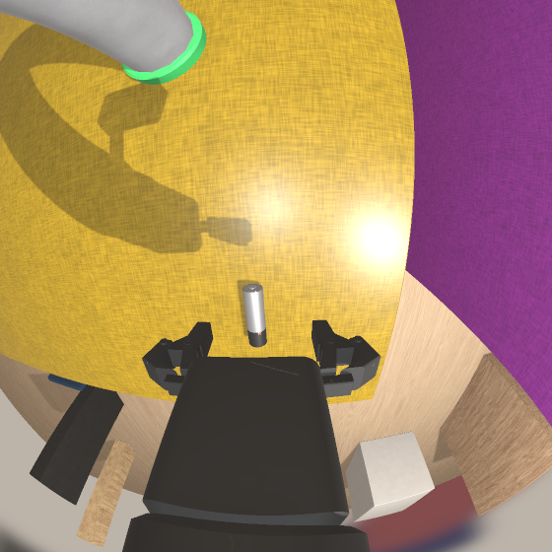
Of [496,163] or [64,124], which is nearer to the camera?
[64,124]

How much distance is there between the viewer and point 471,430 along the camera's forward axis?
1.14 m

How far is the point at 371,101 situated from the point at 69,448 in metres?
1.74

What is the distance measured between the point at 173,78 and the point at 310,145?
15.4cm

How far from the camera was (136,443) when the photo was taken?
1653 millimetres

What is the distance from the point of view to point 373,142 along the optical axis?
0.654ft

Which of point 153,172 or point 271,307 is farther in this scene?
point 271,307

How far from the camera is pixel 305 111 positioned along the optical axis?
0.624 feet

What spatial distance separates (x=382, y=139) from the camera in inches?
7.78

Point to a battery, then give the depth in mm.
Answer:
(254, 314), 250 mm

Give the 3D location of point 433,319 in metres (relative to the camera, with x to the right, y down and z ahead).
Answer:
(0.809, 0.226, 1.068)

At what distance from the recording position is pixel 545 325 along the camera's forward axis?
0.24m

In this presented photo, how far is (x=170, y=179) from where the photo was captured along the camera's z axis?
0.706 feet

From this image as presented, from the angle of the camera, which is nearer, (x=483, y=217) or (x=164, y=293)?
(x=164, y=293)

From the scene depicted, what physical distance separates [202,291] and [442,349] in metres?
1.43

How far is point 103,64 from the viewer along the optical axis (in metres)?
0.15

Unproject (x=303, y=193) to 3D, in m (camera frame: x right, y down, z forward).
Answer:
(0.026, -0.078, 0.222)

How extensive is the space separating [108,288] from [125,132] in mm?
189
